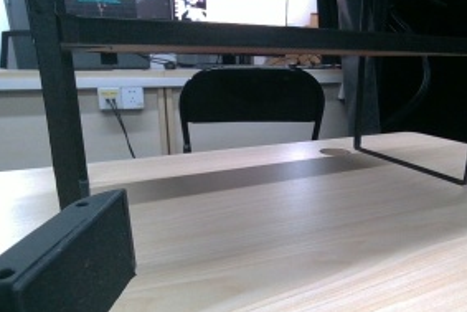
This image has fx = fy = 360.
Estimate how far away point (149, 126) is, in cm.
155.1
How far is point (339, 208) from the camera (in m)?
0.35
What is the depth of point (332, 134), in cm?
193.4
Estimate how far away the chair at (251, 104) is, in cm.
105.0
